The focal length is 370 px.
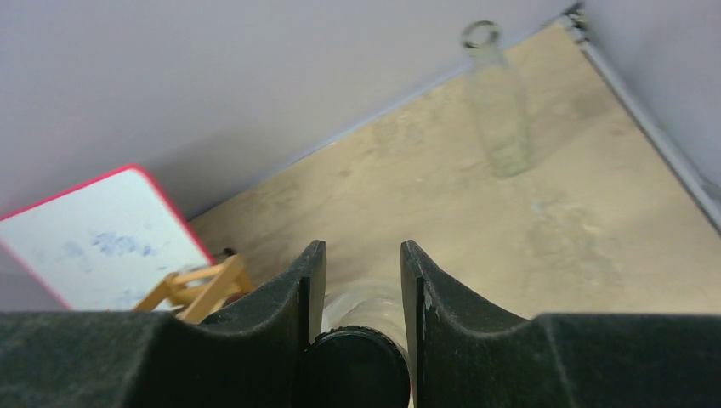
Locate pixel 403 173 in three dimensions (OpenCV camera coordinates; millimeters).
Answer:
(57, -58, 589)

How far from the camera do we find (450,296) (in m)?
0.089

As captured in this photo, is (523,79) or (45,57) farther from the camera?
(523,79)

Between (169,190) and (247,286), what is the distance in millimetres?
313

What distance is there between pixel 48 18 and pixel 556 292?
2.113 feet

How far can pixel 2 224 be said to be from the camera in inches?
23.70

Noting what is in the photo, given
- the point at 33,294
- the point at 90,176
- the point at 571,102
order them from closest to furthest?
the point at 571,102
the point at 90,176
the point at 33,294

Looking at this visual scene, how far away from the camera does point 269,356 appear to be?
0.202 feet

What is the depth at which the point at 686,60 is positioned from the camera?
0.400 metres

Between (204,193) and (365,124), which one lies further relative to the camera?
(204,193)

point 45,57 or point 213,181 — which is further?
point 213,181

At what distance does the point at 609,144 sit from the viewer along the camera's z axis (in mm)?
474

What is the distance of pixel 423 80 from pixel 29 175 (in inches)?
24.96

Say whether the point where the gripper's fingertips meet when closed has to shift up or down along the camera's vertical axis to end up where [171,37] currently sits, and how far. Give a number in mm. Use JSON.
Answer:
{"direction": "up", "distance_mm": 219}

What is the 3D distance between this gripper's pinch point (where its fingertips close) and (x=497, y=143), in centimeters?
34.5

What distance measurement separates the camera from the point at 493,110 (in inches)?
14.55

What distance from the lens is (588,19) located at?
0.554 m

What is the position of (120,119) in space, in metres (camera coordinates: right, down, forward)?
(-0.348, -0.128, 0.514)

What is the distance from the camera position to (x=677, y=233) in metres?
0.418

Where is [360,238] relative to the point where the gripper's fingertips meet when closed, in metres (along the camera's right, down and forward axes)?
(-0.010, 0.029, 0.438)

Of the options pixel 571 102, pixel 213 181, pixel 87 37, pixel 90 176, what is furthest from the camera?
pixel 213 181

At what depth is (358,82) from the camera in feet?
1.878

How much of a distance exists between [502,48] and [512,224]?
11.34 inches

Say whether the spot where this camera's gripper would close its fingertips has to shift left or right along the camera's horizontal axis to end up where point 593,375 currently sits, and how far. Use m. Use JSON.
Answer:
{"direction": "right", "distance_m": 0.021}

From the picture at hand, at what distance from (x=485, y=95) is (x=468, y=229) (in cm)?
21.8

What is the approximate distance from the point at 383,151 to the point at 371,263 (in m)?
0.188

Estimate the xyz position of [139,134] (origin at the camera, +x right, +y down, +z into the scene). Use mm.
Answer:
(-341, -113, 547)
